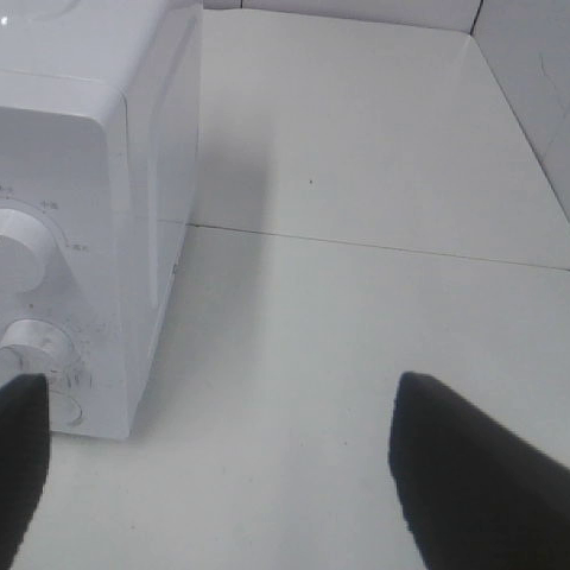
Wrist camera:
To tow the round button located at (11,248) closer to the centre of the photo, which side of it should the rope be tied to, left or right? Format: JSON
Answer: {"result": "right"}
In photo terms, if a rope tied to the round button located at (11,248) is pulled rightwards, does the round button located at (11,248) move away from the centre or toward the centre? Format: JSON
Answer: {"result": "toward the centre"}
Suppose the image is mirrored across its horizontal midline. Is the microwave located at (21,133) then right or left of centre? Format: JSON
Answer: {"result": "left"}
